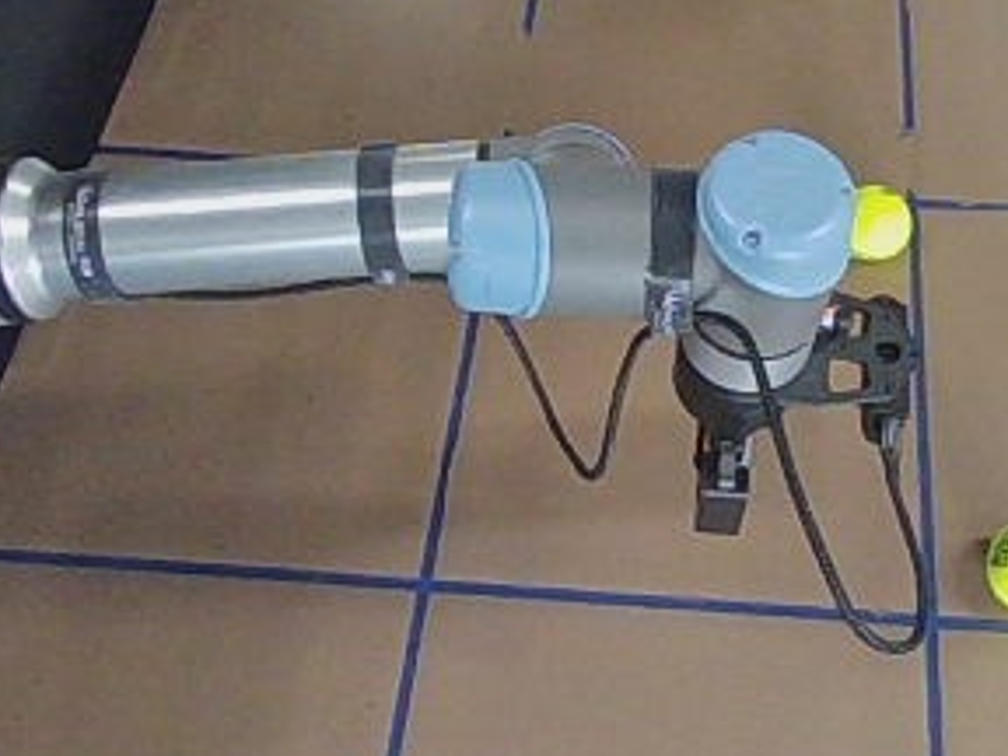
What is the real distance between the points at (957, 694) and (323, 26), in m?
0.901
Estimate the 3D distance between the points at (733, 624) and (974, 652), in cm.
18.5
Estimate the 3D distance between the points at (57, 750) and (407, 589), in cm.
27.2
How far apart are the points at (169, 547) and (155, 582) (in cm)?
2.9
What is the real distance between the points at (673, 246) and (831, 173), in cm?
8.1
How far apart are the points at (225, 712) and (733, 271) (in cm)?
61.3
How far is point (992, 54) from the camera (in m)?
1.347
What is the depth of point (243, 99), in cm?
130.9
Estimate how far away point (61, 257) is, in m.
0.720
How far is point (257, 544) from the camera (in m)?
1.038
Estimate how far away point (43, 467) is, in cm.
107.7
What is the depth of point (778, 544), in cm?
104.1
